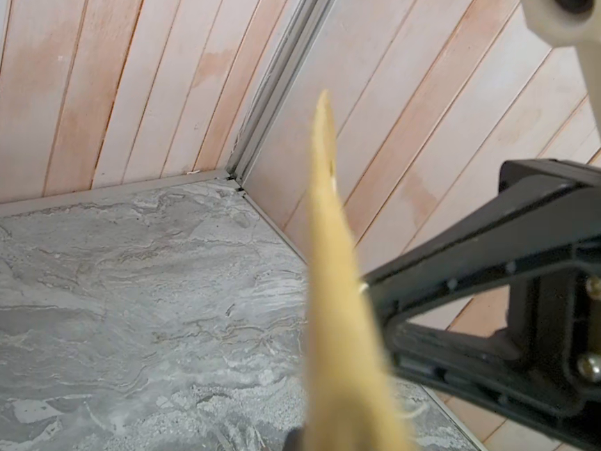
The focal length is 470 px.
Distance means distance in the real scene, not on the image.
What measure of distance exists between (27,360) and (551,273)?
45.1cm

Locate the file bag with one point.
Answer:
(335,330)

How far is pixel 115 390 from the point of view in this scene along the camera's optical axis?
458 millimetres

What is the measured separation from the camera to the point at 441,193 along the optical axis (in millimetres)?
691

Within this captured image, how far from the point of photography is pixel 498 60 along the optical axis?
23.98 inches

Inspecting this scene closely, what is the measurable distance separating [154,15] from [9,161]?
230 mm

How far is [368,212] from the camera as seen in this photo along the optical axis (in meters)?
0.76

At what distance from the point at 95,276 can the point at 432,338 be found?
1.582ft

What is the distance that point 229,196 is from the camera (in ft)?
2.53

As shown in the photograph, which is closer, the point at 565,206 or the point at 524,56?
the point at 565,206

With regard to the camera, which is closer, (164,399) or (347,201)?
(164,399)

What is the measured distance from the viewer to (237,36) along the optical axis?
67.4cm

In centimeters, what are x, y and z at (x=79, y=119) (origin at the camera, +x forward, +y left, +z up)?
(57.4, 27.0, 12.4)

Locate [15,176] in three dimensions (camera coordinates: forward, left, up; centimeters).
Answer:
(56.1, 33.5, 5.7)

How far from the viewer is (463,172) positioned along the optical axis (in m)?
0.67

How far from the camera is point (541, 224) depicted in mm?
124

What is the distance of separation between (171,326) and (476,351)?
1.480 ft

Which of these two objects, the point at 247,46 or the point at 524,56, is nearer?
the point at 524,56
